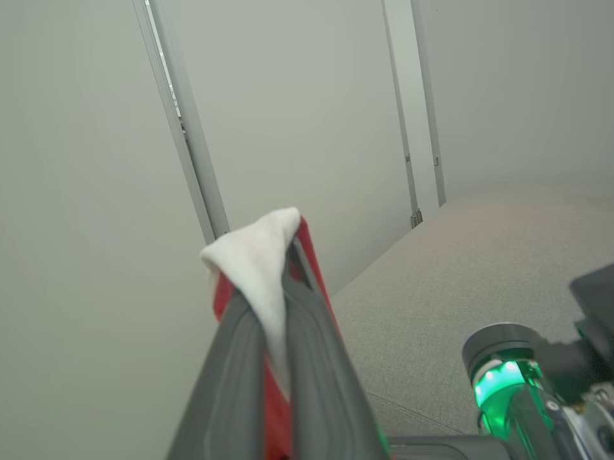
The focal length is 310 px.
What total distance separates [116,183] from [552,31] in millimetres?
1222

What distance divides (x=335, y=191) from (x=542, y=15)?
786 mm

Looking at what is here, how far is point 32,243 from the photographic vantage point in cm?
46.2

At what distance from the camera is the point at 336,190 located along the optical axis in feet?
3.579

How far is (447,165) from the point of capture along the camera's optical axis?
1270 millimetres

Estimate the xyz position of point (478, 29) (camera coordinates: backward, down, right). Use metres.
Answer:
(-1.018, -0.660, 0.562)

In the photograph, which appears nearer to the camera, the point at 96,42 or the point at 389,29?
the point at 96,42

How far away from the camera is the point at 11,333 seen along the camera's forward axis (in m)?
0.445

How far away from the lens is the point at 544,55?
0.935 meters

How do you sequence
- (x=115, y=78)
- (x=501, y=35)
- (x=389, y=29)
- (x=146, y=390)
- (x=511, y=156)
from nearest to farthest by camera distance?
(x=115, y=78), (x=146, y=390), (x=501, y=35), (x=511, y=156), (x=389, y=29)

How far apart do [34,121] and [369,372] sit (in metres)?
0.648

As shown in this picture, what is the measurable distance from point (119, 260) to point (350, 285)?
47.2 cm

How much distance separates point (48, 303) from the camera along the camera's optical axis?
1.584ft

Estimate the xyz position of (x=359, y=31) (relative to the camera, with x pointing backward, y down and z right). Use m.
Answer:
(-1.158, -0.751, 0.198)

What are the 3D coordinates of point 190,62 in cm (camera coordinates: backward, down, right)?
(-65.4, -37.1, -25.6)

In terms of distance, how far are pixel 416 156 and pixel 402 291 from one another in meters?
0.924

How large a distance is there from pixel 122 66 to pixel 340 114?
0.719 m

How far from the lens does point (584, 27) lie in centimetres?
84.6

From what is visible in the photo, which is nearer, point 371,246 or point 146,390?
point 146,390

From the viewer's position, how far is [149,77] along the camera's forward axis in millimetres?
592

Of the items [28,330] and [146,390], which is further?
[146,390]

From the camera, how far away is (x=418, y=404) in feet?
1.276

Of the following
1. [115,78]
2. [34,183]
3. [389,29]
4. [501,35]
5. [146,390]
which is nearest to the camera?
[34,183]
